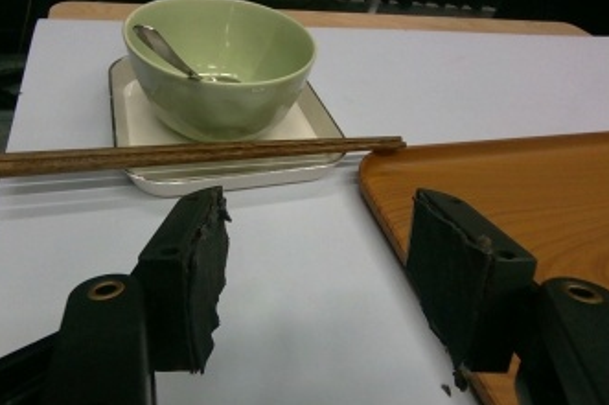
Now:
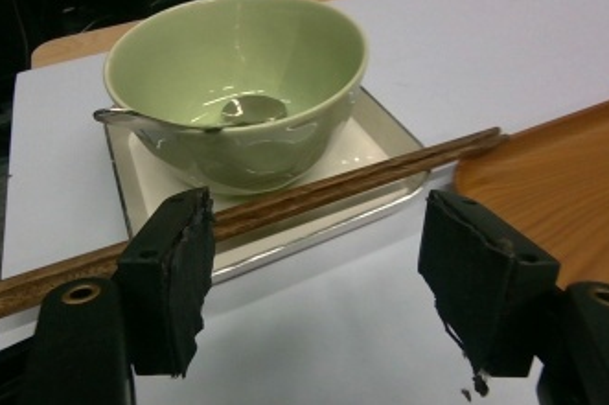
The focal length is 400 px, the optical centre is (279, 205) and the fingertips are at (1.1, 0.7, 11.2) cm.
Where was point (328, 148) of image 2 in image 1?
[274, 120]
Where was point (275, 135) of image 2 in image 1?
[238, 96]
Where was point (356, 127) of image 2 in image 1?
[298, 112]
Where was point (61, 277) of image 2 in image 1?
[60, 159]
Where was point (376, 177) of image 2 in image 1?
[304, 147]
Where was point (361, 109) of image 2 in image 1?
[305, 99]
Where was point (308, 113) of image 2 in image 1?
[264, 83]
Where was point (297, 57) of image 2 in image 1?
[268, 57]
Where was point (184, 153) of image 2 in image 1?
[170, 97]
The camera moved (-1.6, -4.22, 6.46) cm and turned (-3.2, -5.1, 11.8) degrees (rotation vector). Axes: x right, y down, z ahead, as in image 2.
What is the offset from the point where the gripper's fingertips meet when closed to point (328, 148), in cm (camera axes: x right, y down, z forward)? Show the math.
In image 1: (274, 120)
Lens distortion: small
With the camera's turn undone = (274, 120) rotated by (3.2, 5.1, -11.8) degrees = (290, 96)
Shift in y = 96 - 148 = -52 px
Pixels from centre = 96 - 205 = -109 px
Depth = (focal length * move down - pixels from centre * move ahead) / shift = (400 * (-4.22) - (-109) * 6.46) / (-52) = (-1688 - (-704.14)) / (-52) = -983.86 / (-52) = 18.9 cm
Right of the camera = (x - centre x) * depth / focal length = (328 - 279) * 18.9 / 400 = 2.3 cm
Down from the camera = (y - centre y) * depth / focal length = (148 - 205) * 18.9 / 400 = -2.7 cm
From the fingertips = (right, down, depth) - fingertips = (2.3, -2.7, 18.9) - (1.1, 0.7, 11.2) = (1.2, -3.4, 7.7) cm
Is that point where the fingertips would close? no
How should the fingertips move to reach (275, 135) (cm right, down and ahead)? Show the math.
In image 1: (238, 96)
Lens distortion: small
With the camera's turn undone = (238, 96) rotated by (3.2, 5.1, -11.8) degrees = (249, 80)
Shift in y = 80 - 135 = -55 px
Pixels from centre = 80 - 205 = -125 px
Depth = (focal length * move down - pixels from centre * move ahead) / shift = (400 * (-4.22) - (-125) * 6.46) / (-55) = (-1688 - (-807.5)) / (-55) = -880.5 / (-55) = 16.0 cm
Right of the camera = (x - centre x) * depth / focal length = (275 - 279) * 16.0 / 400 = -0.2 cm
Down from the camera = (y - centre y) * depth / focal length = (135 - 205) * 16.0 / 400 = -2.8 cm
From the fingertips = (right, down, depth) - fingertips = (-0.2, -2.8, 16.0) - (1.1, 0.7, 11.2) = (-1.3, -3.5, 4.8) cm
Is that point where the fingertips would close? no
